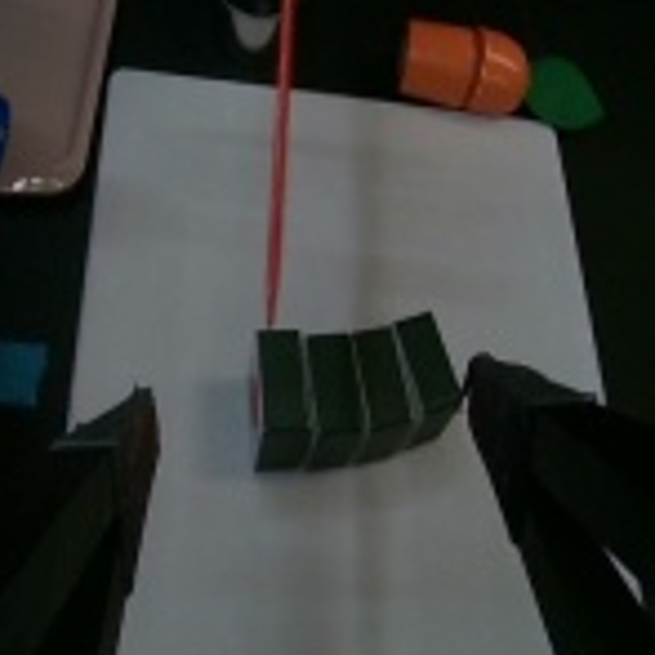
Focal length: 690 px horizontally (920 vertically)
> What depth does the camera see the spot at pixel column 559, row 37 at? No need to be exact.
20 inches
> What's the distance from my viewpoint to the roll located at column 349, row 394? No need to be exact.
13 inches
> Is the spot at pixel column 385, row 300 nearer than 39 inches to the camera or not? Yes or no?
yes
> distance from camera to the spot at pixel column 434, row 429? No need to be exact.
14 inches
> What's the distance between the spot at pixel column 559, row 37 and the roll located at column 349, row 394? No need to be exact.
12 inches
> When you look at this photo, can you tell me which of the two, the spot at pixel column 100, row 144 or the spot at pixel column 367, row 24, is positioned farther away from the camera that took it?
the spot at pixel column 367, row 24
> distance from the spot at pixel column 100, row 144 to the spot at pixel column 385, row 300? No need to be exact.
7 inches
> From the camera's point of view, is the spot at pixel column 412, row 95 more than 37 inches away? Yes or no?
no
